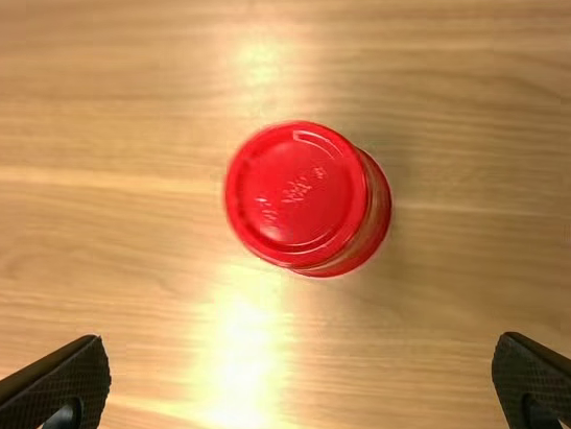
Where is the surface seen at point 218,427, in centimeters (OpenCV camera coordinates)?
(-4.8, 15.4, 29.1)

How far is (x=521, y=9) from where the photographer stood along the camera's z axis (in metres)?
0.26

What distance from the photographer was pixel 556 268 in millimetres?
253

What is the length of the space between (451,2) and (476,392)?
25.8 cm

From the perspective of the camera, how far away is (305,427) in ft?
0.92

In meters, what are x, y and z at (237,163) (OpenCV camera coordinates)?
(-0.020, -0.022, 0.175)

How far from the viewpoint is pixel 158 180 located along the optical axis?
30.4cm

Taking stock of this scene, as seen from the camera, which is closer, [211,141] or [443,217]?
[443,217]

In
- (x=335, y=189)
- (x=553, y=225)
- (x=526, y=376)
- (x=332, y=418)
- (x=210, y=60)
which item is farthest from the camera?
(x=210, y=60)

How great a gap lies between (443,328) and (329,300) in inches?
3.03

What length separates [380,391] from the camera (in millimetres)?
270

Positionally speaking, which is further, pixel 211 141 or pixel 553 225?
pixel 211 141

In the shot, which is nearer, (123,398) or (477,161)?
(477,161)

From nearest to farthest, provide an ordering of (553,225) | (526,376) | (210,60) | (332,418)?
(526,376) < (553,225) < (332,418) < (210,60)

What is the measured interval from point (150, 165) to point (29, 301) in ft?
0.48

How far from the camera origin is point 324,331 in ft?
0.91

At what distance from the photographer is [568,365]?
2.64 inches

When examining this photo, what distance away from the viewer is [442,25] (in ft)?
0.88

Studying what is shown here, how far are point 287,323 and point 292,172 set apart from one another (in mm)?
146

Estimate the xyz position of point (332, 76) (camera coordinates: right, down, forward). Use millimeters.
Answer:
(32, -95, 282)

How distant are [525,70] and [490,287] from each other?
14.3cm

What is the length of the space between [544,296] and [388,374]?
0.11m

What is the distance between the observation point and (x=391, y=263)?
27.2 centimetres
